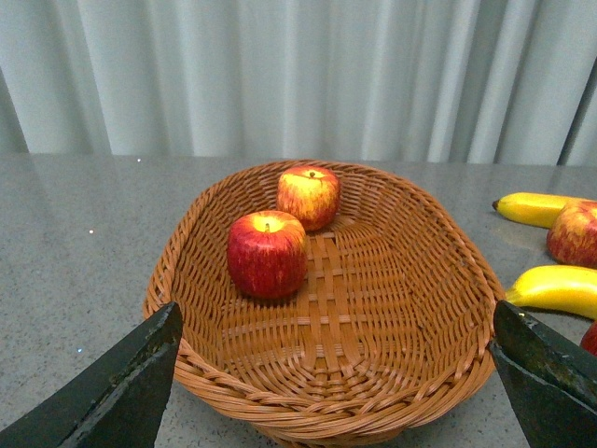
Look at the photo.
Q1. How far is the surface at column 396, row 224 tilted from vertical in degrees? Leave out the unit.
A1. 26

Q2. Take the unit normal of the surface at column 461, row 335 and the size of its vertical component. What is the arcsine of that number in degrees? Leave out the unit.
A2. 26

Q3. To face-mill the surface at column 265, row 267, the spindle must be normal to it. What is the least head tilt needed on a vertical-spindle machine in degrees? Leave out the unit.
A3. 87

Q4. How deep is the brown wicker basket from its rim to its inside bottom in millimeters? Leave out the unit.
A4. 60

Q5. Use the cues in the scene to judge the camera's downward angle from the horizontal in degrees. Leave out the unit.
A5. 29

